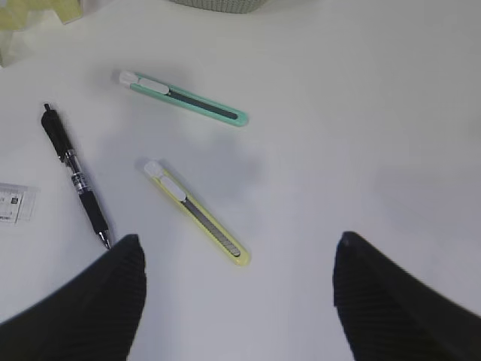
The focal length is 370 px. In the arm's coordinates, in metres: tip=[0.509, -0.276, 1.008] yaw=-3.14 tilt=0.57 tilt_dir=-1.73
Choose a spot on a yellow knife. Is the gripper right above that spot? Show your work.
Yellow knife: pixel (195, 212)
Where the gripper would land: (210, 227)
Offset right in the picture ≈ -0.013 m
Offset up in the picture ≈ 0.013 m
Picture right, in the arm's axes = (cos(yaw), sin(yaw)) = (cos(-3.14), sin(-3.14)) = (-1.000, -0.002)
Picture up, in the arm's axes = (-sin(yaw), cos(yaw)) = (0.002, -1.000)
Move = offset right × picture right + offset up × picture up = -0.013 × (-1.000, -0.002) + 0.013 × (0.002, -1.000) = (0.013, -0.013) m
Goal = tip + move = (0.509, -0.276) + (0.013, -0.013) = (0.522, -0.289) m
Distance to move = √(0.013² + (-0.013)²) = 0.018 m
Lined up (within 0.02 m)? 0.018 < 0.02, so yes
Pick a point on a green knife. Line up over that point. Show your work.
Green knife: pixel (184, 100)
Where the gripper would land: (210, 227)
Offset right in the picture ≈ -0.024 m
Offset up in the picture ≈ 0.122 m
Picture right, in the arm's axes = (cos(yaw), sin(yaw)) = (cos(-3.14), sin(-3.14)) = (-1.000, -0.002)
Picture up, in the arm's axes = (-sin(yaw), cos(yaw)) = (0.002, -1.000)
Move = offset right × picture right + offset up × picture up = -0.024 × (-1.000, -0.002) + 0.122 × (0.002, -1.000) = (0.024, -0.122) m
Goal = tip + move = (0.509, -0.276) + (0.024, -0.122) = (0.533, -0.398) m
Distance to move = √(0.024² + (-0.122)²) = 0.124 m
Lined up before moving (within 0.02 m)? 0.124 ≥ 0.02, so no
